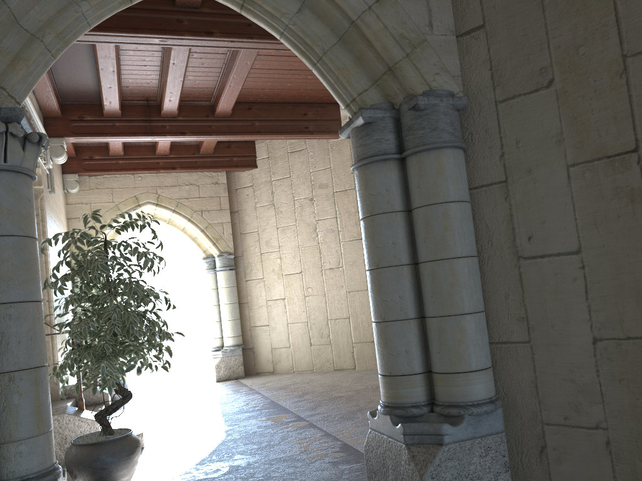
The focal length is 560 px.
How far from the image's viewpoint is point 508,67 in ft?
7.62

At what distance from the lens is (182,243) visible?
9.49 meters

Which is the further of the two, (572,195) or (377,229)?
(377,229)

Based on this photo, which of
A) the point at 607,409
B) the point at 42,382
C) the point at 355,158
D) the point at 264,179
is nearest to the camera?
the point at 42,382

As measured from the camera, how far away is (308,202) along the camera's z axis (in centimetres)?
760

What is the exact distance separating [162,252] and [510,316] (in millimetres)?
7849

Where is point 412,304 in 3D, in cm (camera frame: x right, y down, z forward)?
(39, 16, 236)

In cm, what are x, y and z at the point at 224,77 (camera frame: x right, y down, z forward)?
(-96, -188, 553)

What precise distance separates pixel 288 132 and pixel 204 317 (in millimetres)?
4140

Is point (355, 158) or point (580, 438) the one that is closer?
point (580, 438)

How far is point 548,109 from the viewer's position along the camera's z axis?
222 cm

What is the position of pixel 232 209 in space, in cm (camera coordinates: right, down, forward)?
(-129, -83, 814)

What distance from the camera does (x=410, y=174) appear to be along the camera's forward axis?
237cm

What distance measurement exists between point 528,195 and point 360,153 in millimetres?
725

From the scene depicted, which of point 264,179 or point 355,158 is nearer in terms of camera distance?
point 355,158

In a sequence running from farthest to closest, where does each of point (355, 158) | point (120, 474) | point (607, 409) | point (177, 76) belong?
point (177, 76) → point (120, 474) → point (355, 158) → point (607, 409)

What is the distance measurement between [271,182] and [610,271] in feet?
20.2

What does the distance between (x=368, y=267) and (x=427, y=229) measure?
32 cm

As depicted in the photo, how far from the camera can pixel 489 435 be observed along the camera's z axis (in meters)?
2.24

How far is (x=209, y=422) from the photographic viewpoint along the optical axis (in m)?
4.85

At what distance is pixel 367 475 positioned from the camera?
266 cm

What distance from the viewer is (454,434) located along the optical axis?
2.19 metres

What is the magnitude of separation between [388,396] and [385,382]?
6cm
